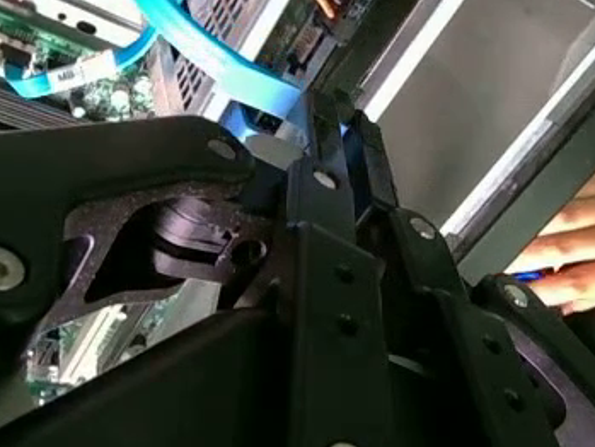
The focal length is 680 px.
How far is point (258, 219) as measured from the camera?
0.112 m

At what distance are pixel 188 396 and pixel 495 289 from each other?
6.7cm

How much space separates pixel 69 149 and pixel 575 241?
40.7 cm

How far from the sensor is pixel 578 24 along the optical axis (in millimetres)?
203

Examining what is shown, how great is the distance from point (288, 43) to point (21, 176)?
10.7 cm

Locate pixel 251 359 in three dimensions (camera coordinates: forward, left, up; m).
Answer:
(0.084, 0.006, -0.017)

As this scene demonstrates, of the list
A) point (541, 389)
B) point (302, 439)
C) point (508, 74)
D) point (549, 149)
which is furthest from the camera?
point (508, 74)

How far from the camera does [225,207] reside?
0.109 metres

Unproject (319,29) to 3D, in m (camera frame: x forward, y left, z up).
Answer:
(0.170, -0.006, 0.050)

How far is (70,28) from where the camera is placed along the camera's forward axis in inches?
11.78

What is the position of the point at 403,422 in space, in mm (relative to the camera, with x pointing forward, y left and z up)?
(86, -13, -25)

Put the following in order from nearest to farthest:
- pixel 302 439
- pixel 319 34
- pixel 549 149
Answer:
pixel 302 439 → pixel 319 34 → pixel 549 149

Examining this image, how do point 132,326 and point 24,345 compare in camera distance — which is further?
point 132,326

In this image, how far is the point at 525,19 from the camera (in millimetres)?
228

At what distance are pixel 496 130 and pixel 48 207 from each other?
0.600ft

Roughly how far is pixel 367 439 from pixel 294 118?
0.098 m

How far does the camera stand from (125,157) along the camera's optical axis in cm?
9.6

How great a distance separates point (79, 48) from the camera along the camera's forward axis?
0.980 feet

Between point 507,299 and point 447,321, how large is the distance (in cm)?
2.7

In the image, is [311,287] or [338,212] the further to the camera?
[338,212]

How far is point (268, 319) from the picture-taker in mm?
92

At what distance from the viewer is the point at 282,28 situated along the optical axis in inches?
6.88
